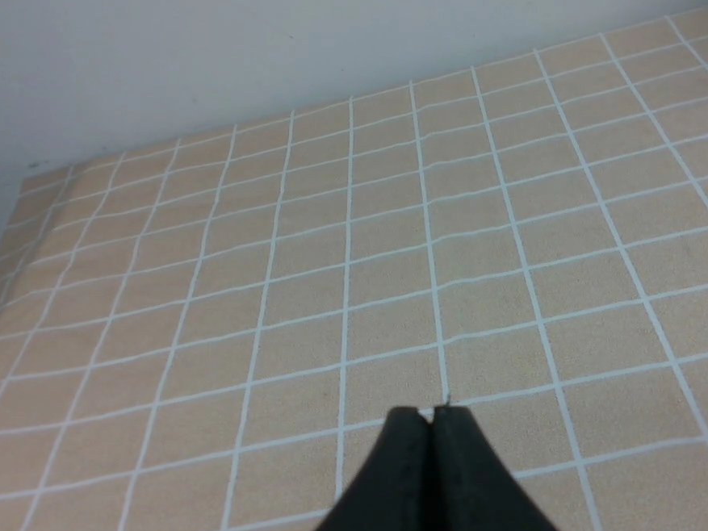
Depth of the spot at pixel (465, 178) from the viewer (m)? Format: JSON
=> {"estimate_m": 0.435}
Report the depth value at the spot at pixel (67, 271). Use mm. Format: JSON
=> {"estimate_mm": 482}
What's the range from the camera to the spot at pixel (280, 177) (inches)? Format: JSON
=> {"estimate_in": 19.7}
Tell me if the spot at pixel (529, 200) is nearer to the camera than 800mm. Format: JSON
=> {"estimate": true}
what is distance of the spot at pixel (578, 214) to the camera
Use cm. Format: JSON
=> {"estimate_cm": 37.7}
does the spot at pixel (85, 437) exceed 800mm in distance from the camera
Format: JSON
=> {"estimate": false}
